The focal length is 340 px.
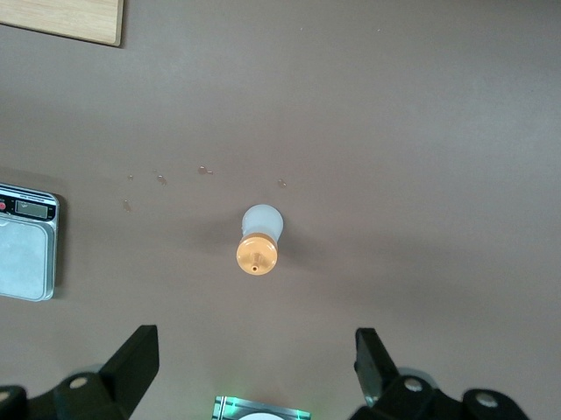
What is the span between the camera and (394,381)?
110 mm

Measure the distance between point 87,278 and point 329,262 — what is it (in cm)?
44.8

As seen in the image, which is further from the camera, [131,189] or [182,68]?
[131,189]

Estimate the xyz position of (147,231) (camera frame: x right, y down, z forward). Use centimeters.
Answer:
(-24.1, 3.5, 60.2)

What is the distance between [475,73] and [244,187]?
1.357ft

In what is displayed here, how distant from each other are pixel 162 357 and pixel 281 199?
0.394m

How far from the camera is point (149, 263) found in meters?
0.616

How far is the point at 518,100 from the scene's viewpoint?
53.8 cm

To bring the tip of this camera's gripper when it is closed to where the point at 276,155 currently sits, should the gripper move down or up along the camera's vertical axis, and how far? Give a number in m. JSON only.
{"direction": "up", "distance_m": 0.154}

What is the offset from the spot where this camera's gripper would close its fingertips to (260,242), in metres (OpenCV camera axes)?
(-0.017, -0.020, 0.270)

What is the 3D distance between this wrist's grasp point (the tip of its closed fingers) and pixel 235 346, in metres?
0.532

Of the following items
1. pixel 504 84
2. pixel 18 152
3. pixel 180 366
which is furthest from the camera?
pixel 180 366

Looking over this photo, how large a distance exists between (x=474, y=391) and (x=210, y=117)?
531mm

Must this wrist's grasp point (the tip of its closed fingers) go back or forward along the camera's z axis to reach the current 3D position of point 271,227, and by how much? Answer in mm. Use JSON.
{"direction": "forward", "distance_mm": 351}

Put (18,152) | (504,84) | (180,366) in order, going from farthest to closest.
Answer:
(180,366) → (18,152) → (504,84)

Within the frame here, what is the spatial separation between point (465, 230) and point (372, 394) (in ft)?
1.792

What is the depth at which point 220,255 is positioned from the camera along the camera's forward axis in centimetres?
61.0

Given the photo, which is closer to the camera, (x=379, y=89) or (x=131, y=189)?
(x=379, y=89)

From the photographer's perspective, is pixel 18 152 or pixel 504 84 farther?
pixel 18 152

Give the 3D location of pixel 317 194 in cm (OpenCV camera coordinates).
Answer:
(6.0, -2.9, 58.1)

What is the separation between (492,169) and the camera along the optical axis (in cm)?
56.3

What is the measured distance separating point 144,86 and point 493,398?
1.942ft

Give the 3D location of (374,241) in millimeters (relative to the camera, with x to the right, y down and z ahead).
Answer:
(162, 53, 597)

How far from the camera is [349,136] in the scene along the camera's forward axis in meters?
0.557

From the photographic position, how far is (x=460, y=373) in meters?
0.653

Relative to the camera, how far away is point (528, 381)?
25.70 inches

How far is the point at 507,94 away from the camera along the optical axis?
0.536m
